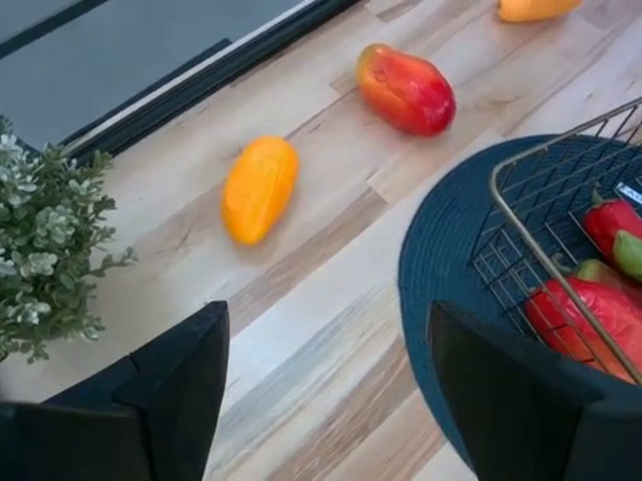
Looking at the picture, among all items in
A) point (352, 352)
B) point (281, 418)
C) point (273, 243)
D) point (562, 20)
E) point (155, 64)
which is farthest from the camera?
point (155, 64)

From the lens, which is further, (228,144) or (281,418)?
(228,144)

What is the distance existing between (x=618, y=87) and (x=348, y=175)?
1.090 ft

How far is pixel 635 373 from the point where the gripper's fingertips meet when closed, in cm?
23.6

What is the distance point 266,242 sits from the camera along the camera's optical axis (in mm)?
407

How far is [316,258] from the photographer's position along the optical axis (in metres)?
0.405

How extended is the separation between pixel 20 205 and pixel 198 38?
1.641 m

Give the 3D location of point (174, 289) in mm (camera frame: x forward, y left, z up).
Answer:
(383, 133, -44)

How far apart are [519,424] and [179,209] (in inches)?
15.25

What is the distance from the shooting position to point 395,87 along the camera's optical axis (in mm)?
433

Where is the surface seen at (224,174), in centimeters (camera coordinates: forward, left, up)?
(43.3, 9.9, 6.7)

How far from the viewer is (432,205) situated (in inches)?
17.08

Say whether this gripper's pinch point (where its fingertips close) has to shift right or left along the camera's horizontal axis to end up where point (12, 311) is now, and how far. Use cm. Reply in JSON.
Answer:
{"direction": "left", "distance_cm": 16.5}

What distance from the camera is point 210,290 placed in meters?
0.385

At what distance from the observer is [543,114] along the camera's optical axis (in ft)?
1.608

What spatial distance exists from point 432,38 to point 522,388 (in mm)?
537

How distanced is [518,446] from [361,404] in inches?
11.83

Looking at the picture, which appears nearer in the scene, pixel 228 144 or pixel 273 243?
pixel 273 243

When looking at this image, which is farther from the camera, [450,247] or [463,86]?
[463,86]

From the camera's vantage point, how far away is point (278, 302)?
0.385 m

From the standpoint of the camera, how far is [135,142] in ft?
1.442

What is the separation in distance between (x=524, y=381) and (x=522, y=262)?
0.375m

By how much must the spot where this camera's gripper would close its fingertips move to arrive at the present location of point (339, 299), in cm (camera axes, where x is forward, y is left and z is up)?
(28.0, -1.4, -3.3)

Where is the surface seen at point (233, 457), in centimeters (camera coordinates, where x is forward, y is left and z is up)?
(33.3, 6.9, -17.1)

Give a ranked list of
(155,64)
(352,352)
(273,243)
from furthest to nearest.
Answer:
1. (155,64)
2. (273,243)
3. (352,352)

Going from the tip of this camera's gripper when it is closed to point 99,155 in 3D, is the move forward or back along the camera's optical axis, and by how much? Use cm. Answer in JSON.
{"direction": "forward", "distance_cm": 17.6}

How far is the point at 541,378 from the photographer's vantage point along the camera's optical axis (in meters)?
0.068
